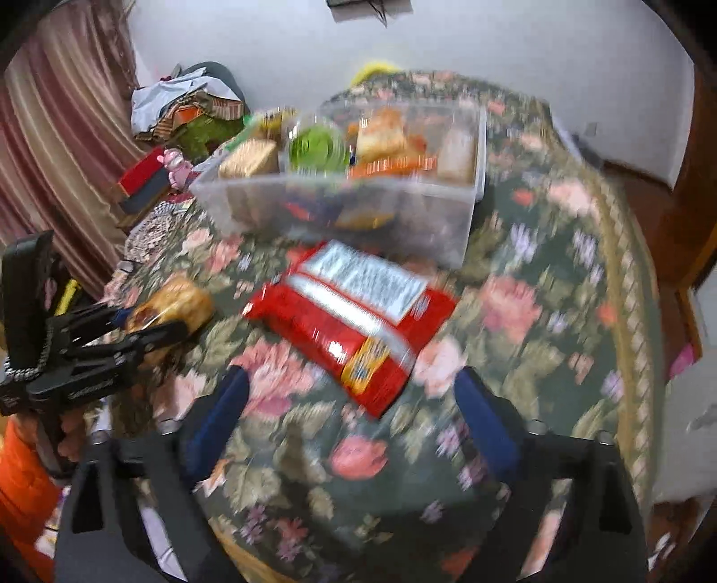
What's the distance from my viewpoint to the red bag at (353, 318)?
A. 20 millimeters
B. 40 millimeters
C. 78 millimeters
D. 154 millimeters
D
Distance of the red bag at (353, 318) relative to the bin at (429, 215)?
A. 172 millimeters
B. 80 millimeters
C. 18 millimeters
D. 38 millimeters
B
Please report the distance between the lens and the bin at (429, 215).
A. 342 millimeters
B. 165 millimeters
B
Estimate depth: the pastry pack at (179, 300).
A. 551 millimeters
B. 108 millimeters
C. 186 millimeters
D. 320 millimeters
C
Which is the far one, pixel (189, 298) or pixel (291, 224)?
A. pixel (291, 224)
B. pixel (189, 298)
A
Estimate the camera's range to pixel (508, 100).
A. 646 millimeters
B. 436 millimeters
B
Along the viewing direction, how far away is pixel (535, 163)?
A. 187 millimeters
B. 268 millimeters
B
